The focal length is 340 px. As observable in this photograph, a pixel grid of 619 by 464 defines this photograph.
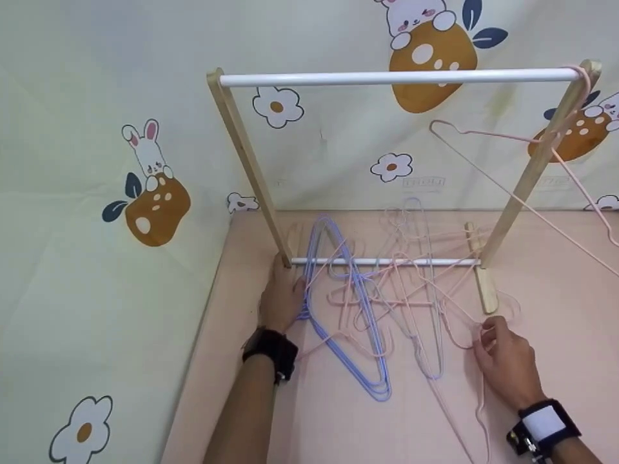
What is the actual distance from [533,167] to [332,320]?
1.491 feet

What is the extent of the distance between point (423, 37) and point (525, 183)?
26.5cm

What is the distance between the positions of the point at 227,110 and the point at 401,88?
0.869 feet

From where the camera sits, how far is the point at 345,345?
2.129ft

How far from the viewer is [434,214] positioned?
2.607 ft

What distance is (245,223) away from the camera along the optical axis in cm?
87.5

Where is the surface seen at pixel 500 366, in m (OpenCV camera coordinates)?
(0.305, 0.216, 0.505)

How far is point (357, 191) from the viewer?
0.757 meters

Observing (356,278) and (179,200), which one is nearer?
(179,200)

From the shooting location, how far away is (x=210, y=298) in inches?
29.89

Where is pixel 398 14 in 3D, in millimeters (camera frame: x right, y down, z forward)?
(119, -289, 435)

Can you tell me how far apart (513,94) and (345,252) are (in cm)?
42.7

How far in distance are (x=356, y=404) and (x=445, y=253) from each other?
1.201 ft

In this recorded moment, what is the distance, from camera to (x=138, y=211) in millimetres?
541

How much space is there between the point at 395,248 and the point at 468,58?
1.400ft

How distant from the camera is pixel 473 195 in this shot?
2.435 ft

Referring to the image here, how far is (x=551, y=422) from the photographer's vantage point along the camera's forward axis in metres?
0.424

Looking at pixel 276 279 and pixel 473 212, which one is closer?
pixel 276 279

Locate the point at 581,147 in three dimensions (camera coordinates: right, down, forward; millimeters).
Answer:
(507, -158, 566)

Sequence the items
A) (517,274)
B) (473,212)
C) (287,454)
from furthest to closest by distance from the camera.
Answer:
1. (473,212)
2. (517,274)
3. (287,454)

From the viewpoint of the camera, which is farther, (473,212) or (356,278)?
(473,212)

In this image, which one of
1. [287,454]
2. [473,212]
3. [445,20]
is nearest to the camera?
[445,20]

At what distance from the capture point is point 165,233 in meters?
0.605
